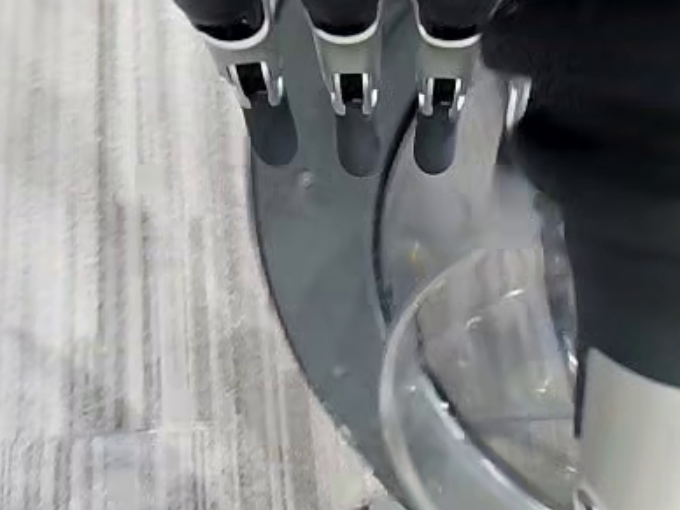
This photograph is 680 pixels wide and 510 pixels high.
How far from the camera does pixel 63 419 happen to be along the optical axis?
0.444m

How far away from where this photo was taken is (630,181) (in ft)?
0.205

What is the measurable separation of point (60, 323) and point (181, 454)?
0.143 meters

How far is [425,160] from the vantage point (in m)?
0.162

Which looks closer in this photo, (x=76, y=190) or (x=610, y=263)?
(x=610, y=263)

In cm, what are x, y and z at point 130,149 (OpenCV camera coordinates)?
(-19.1, -9.6, 55.0)

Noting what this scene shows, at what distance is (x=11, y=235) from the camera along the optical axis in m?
0.469

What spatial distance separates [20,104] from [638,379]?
21.60 inches

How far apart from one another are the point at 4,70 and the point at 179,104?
14.4cm

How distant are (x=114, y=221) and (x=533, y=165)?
49.6 centimetres

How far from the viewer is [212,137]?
1.994 ft

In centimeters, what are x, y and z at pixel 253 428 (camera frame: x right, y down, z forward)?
(-8.0, 16.4, 52.3)

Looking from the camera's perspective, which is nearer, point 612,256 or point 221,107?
point 612,256

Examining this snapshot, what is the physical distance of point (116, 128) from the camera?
55.0 cm

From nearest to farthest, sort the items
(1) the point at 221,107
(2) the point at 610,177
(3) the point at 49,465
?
(2) the point at 610,177, (3) the point at 49,465, (1) the point at 221,107

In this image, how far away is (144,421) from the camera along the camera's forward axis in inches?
18.66

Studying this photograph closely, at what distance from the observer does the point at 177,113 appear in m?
0.594

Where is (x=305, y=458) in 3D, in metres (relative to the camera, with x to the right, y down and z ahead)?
(-0.033, 0.203, 0.544)

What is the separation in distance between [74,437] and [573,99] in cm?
47.0

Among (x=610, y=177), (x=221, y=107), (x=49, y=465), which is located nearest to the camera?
(x=610, y=177)

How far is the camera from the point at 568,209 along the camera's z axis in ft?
0.237

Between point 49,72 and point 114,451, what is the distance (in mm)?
333

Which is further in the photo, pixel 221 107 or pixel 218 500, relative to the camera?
pixel 221 107
